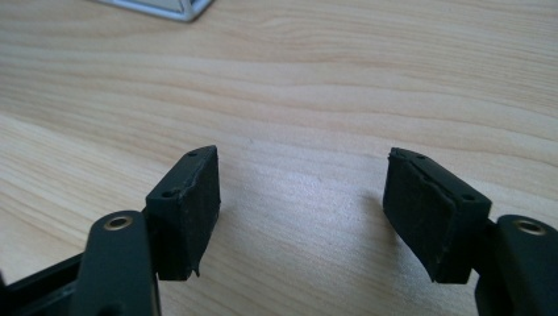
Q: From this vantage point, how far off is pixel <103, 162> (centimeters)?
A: Seen from the camera, pixel <103, 162> lies at a depth of 12.1 cm.
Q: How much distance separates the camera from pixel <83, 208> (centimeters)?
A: Pixel <83, 208> lies at roughly 11.1 cm from the camera.
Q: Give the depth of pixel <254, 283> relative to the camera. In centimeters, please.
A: Pixel <254, 283> appears at a camera distance of 9.6 cm.
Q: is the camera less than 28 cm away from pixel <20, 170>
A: Yes
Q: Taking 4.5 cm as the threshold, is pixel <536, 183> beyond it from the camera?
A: Yes
